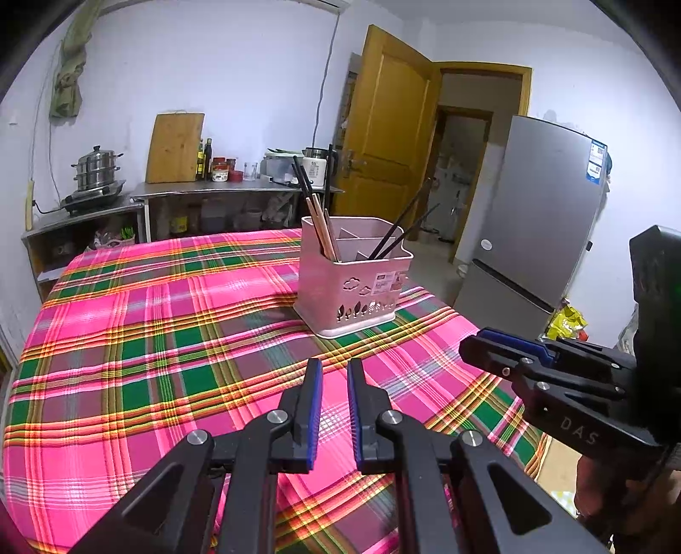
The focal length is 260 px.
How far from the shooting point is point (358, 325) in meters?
0.376

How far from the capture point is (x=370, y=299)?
36.7 centimetres

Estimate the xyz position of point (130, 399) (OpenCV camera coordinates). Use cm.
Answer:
(-21.9, 10.6, 19.5)

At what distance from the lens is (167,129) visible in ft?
3.421

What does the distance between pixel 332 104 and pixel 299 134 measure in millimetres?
365

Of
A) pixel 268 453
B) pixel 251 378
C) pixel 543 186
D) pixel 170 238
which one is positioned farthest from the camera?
pixel 170 238

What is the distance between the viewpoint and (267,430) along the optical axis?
0.072 meters

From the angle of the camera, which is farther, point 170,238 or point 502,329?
point 170,238

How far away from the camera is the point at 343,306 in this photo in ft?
1.125

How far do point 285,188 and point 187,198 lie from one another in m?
0.616

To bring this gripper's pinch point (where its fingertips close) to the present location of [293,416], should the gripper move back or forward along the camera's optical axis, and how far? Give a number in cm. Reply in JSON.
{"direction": "back", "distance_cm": 4.9}

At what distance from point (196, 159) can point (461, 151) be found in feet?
10.848

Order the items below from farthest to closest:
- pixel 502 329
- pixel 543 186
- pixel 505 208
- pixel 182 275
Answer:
1. pixel 502 329
2. pixel 505 208
3. pixel 543 186
4. pixel 182 275

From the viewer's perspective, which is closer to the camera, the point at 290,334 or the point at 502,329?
the point at 290,334

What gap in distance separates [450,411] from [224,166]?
1.658 metres

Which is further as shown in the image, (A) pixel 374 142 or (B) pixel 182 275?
(A) pixel 374 142

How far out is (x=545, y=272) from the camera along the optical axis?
85.0cm

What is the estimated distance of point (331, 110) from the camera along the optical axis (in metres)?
1.580

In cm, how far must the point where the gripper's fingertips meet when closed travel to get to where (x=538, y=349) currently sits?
13.1

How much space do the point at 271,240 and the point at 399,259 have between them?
398 millimetres

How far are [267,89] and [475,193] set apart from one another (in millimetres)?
2479

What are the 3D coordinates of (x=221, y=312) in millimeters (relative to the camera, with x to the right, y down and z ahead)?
(-169, 20, 354)

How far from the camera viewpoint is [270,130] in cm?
144.5

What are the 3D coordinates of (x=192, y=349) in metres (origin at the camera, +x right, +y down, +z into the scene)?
(-0.178, 0.062, 0.282)

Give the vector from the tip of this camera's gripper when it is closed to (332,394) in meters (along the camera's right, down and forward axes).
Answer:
(-0.005, 0.070, 0.140)

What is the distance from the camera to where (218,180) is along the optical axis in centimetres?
131.3

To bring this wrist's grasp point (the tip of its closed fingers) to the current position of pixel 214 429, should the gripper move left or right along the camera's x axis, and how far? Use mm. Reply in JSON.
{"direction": "left", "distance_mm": 116}
